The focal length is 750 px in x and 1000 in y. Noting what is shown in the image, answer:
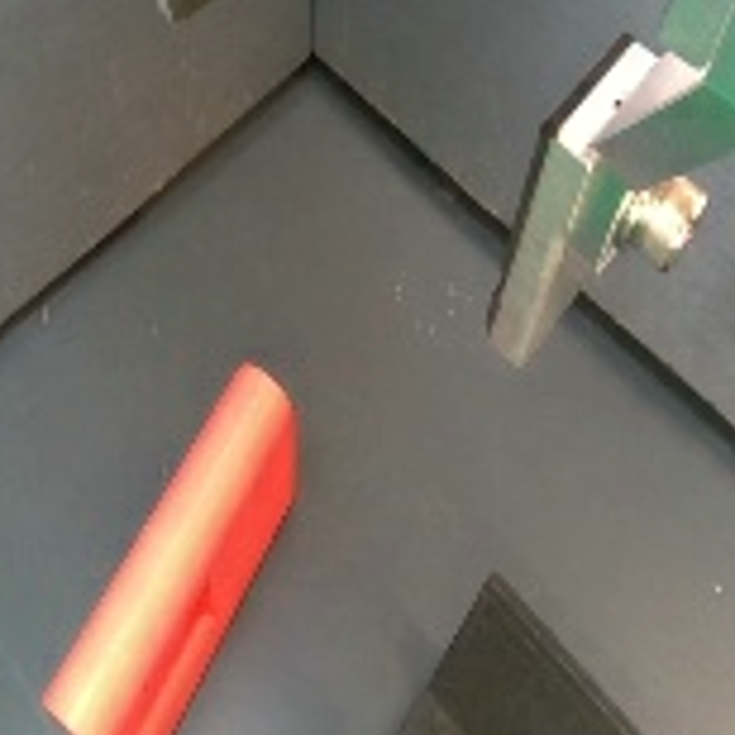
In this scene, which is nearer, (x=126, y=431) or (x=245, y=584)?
(x=245, y=584)

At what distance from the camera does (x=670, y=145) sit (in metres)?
0.104

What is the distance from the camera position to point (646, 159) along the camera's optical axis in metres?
0.108

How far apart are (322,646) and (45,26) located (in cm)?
23.0

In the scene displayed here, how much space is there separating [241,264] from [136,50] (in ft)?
0.302

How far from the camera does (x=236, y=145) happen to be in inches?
14.90

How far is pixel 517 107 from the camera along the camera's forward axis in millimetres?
353

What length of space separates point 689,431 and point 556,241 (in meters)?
0.239

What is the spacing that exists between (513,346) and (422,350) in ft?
0.656

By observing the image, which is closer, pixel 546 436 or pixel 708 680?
pixel 708 680

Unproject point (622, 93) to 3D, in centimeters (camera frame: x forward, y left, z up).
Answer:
(11.7, -3.9, 3.2)

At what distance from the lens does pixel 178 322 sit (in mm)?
333

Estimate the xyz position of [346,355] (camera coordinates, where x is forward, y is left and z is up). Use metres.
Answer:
(0.333, 0.010, 0.004)

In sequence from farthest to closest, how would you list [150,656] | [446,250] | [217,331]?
[446,250]
[217,331]
[150,656]

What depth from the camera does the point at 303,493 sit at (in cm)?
30.6

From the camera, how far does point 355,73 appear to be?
1.272 feet

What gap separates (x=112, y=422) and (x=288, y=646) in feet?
0.337

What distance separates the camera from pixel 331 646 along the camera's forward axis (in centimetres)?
28.3

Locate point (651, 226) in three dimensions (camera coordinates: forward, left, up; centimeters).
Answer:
(11.8, -4.3, 1.6)

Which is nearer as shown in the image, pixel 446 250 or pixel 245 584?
pixel 245 584

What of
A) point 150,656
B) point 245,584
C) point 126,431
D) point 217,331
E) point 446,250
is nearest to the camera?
point 150,656

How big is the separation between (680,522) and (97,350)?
0.818ft

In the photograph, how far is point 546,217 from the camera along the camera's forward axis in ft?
0.395
